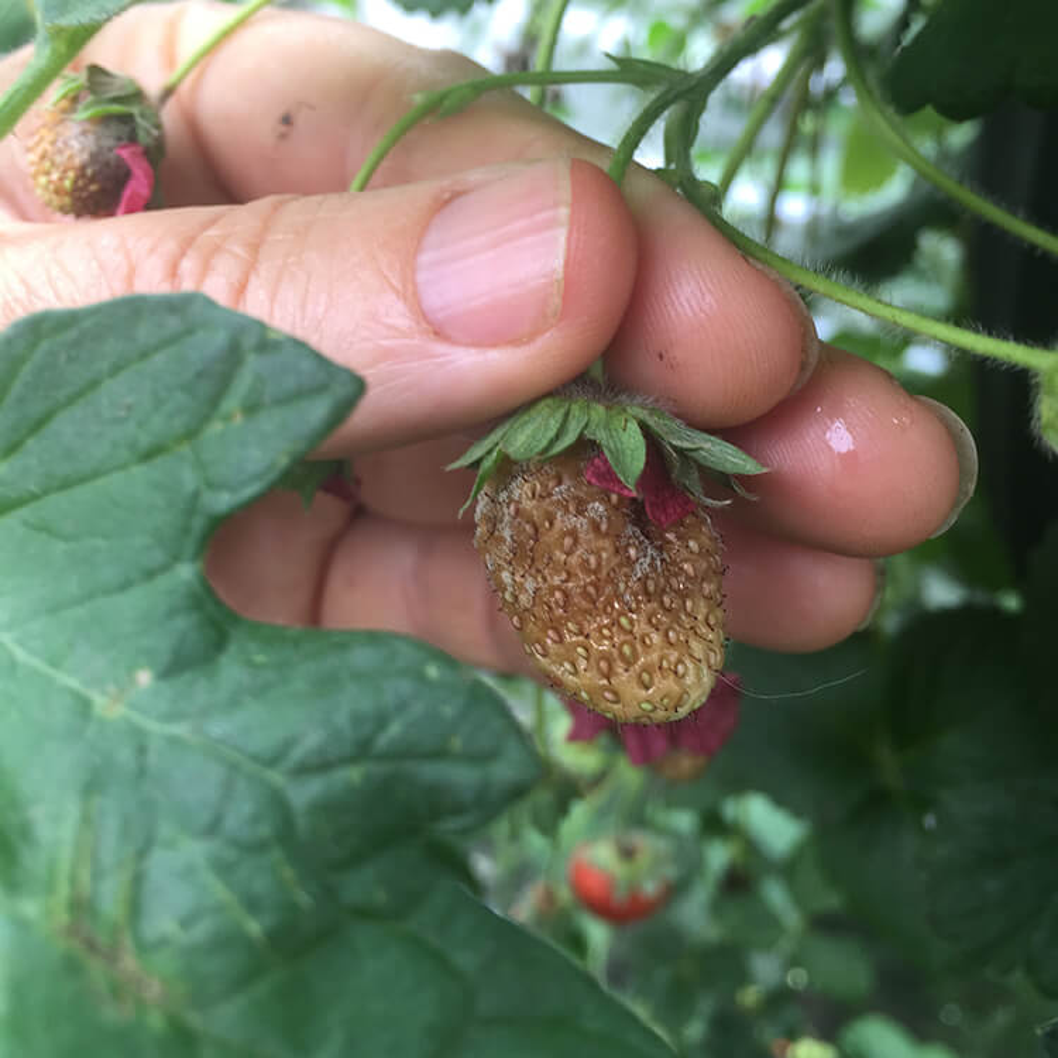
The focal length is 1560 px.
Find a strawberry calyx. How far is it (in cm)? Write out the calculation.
Pixel: (617, 447)
Endpoints: (476, 442), (763, 470)
Size in the image = sqrt((763 - 476)^2 + (470 - 442)^2) = 288 px
Real size ≈ 2.4 cm
Distance from the camera = focal length * real size / size in the image = 1560 * 2.4 / 288 = 13.0 cm
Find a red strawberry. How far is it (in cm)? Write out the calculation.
Pixel: (621, 876)
Endpoints: (567, 876), (669, 875)
Size in the image = sqrt((669 - 567)^2 + (876 - 875)^2) = 102 px
Real size ≈ 1.7 cm
Distance from the camera = focal length * real size / size in the image = 1560 * 1.7 / 102 = 26.0 cm
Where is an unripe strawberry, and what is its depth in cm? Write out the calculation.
Pixel: (607, 548)
Endpoints: (559, 392), (663, 722)
Size in the image = sqrt((663 - 559)^2 + (722 - 392)^2) = 346 px
Real size ≈ 2.8 cm
Distance from the camera = focal length * real size / size in the image = 1560 * 2.8 / 346 = 12.6 cm
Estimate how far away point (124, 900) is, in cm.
9.5
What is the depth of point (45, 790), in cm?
9.8
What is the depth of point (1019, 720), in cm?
20.2
